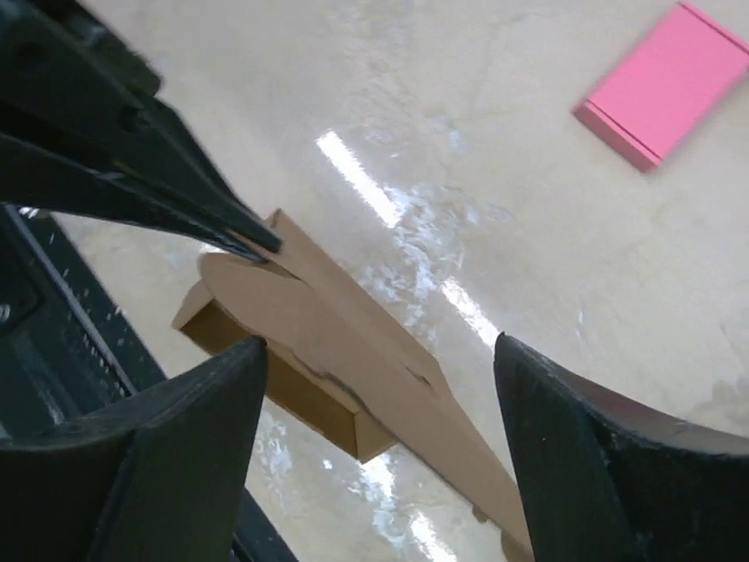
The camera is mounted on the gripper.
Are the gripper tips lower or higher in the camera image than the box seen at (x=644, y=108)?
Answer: lower
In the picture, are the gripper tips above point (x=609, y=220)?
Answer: no
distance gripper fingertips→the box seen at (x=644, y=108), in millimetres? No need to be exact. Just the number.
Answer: 365
